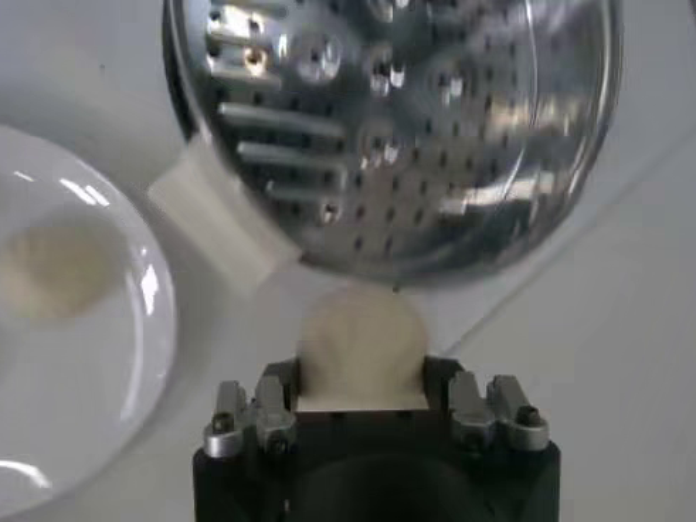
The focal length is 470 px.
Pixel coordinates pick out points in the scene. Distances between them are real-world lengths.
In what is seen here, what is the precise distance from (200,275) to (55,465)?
208mm

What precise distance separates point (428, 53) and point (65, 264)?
1.125ft

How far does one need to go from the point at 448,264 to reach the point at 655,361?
570 millimetres

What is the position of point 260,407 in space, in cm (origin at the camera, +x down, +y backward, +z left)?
(5.2, -16.6, 3.1)

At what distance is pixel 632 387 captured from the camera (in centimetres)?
69.0

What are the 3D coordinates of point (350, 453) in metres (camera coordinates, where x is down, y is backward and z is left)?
(0.059, -0.141, -0.001)

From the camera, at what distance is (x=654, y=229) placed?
67.6cm

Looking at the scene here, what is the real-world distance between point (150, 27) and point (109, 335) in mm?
273

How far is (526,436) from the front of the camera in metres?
0.147

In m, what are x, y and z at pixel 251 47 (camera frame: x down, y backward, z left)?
(-0.137, -0.302, 0.062)

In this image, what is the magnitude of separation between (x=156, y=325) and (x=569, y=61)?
0.402 m

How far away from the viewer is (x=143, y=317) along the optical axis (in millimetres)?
419

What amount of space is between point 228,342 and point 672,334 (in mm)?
671

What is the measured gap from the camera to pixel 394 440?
0.148 meters

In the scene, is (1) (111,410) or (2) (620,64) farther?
(1) (111,410)

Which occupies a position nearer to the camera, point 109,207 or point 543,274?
point 109,207

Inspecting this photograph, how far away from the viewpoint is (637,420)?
0.702 metres

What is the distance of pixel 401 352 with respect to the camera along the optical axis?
23.8 cm

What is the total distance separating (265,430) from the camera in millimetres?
147

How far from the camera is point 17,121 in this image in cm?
38.1

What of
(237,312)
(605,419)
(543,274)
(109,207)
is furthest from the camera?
(605,419)

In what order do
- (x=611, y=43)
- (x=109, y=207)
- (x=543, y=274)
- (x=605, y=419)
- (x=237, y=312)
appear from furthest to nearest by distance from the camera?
(x=605, y=419) → (x=543, y=274) → (x=237, y=312) → (x=109, y=207) → (x=611, y=43)

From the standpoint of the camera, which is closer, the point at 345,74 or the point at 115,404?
the point at 345,74
